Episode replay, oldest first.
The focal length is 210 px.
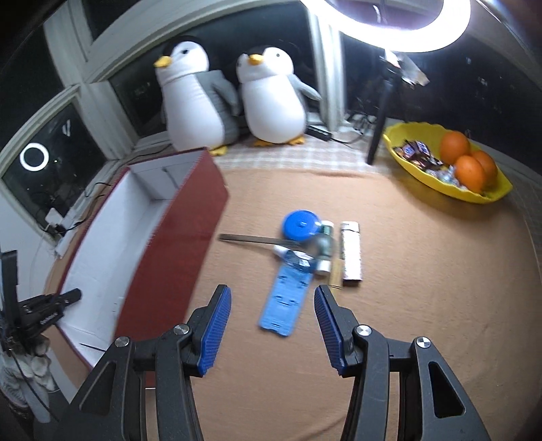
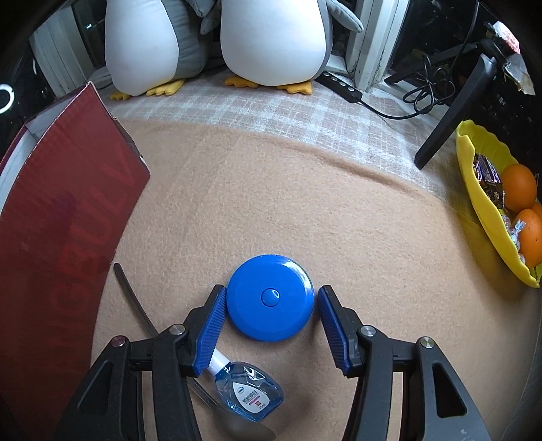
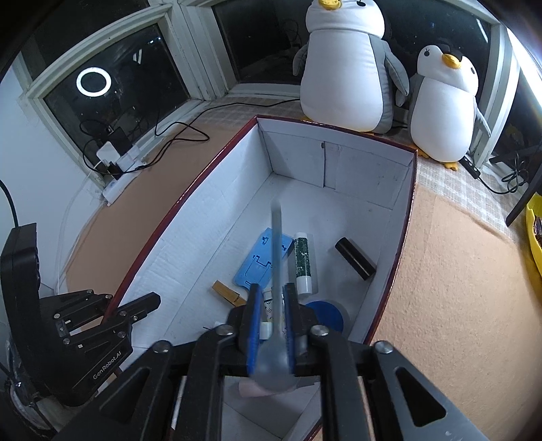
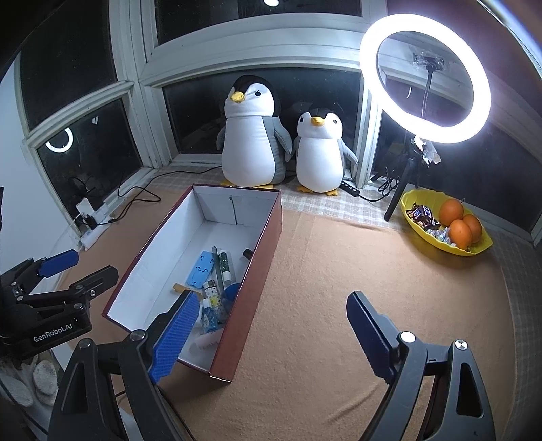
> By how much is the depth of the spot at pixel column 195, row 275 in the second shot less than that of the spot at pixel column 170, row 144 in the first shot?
414 mm
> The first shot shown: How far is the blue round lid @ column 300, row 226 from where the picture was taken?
~268 mm
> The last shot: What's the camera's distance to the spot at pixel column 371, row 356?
~74 mm
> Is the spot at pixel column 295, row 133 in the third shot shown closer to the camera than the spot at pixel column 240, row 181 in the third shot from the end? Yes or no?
no
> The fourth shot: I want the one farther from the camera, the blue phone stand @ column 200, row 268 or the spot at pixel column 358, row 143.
the spot at pixel column 358, row 143
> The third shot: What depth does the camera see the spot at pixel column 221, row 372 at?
~60 mm
